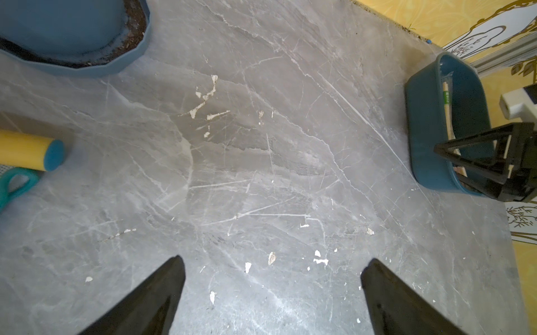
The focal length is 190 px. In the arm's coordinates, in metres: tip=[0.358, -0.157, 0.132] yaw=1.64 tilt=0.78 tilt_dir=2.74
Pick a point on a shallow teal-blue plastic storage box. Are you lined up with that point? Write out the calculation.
Shallow teal-blue plastic storage box: pixel (433, 171)
Where the gripper would land, going straight down: (224, 235)
Gap right in the image ≈ 0.337 m
Gap up in the image ≈ 0.082 m
Image right, in the arm's axes = (cos(yaw), sin(yaw)) = (cos(1.64), sin(1.64)) = (-0.069, 0.998)
Image up, in the arm's axes = (-sin(yaw), cos(yaw)) = (-0.998, -0.069)
Move = gap right · image right + gap up · image up = 0.337 · (-0.069, 0.998) + 0.082 · (-0.998, -0.069) = (-0.105, 0.331) m
New position = tip + move = (0.358, -0.157) + (-0.105, 0.331) = (0.253, 0.174) m
Distance to move = √((-0.105)² + 0.331²) = 0.347 m
Lined up (within 0.02 m)? 0.347 ≥ 0.02, so no
